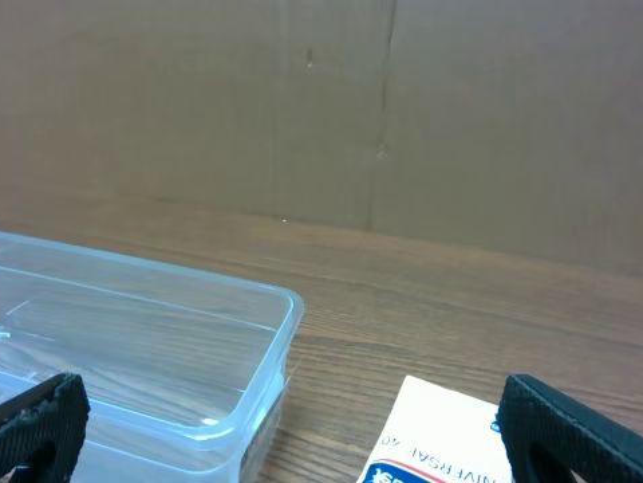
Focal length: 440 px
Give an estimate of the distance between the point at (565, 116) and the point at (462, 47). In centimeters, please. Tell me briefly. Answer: roughly 14.1 cm
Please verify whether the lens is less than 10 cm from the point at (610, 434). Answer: Yes.
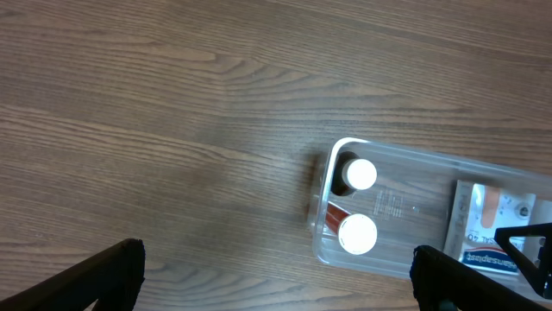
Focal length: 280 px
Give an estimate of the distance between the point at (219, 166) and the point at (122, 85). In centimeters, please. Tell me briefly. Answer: roughly 16.6 cm
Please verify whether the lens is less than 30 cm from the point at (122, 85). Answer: No.
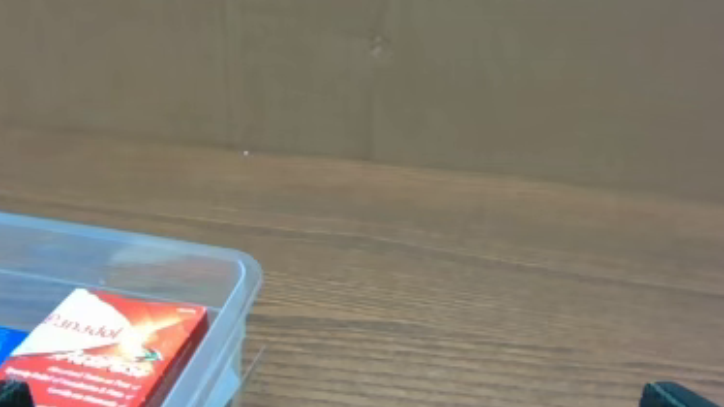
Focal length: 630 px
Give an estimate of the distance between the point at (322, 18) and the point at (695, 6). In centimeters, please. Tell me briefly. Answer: roughly 31.6 cm
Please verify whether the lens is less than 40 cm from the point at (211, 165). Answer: No.
